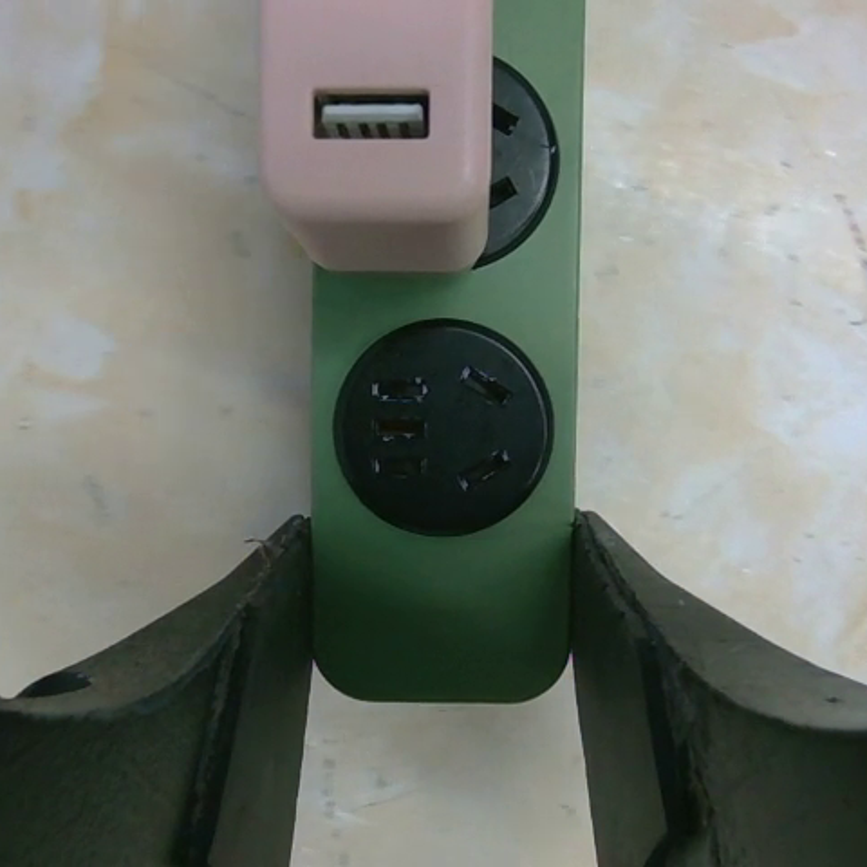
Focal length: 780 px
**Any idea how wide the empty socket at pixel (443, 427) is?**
3.6 centimeters

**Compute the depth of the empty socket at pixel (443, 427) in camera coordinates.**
12.9 centimeters

